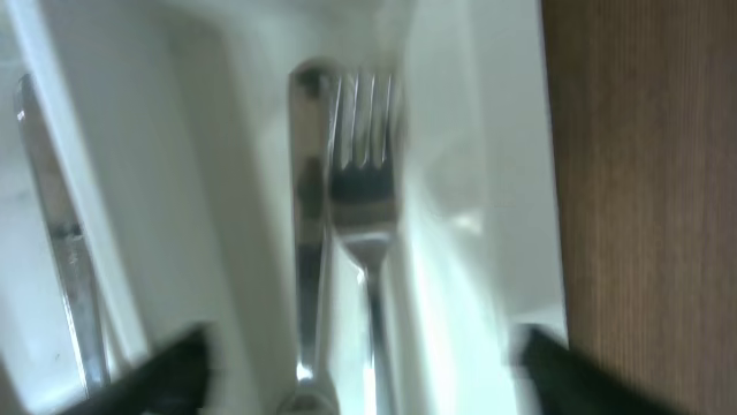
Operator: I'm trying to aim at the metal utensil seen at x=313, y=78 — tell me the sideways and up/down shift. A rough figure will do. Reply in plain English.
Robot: I'd say 19 mm left and 57 mm up.
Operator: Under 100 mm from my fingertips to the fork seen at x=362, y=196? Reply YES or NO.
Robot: YES
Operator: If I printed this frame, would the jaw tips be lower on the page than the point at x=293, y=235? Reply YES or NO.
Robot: YES.
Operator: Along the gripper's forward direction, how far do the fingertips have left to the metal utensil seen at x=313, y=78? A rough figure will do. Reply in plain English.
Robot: Approx. 71 mm.
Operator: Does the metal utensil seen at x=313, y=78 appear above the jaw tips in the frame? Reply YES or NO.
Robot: YES.
